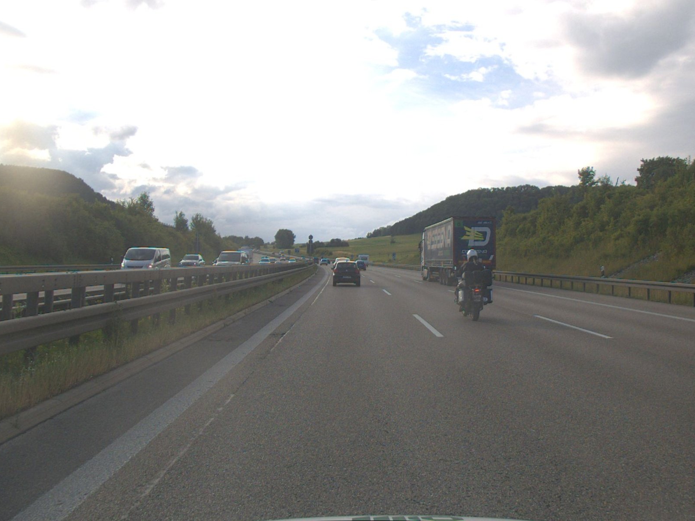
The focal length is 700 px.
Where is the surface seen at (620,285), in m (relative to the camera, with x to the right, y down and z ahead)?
(14.24, 1.25, 36.14)

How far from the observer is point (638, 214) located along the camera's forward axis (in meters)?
49.8

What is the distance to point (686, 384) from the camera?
28.8 feet

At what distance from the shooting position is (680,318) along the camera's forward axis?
60.1 feet

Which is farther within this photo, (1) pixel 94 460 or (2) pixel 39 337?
(2) pixel 39 337

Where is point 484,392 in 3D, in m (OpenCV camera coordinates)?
(1.62, 1.50, 8.27)

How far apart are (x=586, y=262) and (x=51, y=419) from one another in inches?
1991

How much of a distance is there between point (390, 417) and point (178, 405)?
2280 millimetres

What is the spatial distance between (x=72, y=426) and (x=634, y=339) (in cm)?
1087

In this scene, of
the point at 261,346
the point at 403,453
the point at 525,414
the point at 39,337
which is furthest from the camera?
the point at 261,346

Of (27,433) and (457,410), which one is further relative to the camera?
(457,410)

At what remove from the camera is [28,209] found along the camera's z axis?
61152 millimetres

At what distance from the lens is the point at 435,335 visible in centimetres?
1431

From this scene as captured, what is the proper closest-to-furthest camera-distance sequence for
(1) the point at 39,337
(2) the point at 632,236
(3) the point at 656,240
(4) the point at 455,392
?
(1) the point at 39,337, (4) the point at 455,392, (3) the point at 656,240, (2) the point at 632,236

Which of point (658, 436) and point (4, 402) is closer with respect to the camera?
point (658, 436)

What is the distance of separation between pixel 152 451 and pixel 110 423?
3.83 feet

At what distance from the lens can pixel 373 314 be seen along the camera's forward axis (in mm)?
19699

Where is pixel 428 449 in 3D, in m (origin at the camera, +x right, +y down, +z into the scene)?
(0.66, 1.47, 5.71)

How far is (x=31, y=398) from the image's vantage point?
22.4 feet

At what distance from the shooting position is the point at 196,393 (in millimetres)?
8146

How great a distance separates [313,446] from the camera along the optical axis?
574 cm

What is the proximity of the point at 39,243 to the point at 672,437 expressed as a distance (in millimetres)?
58694

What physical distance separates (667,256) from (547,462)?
40.0 metres
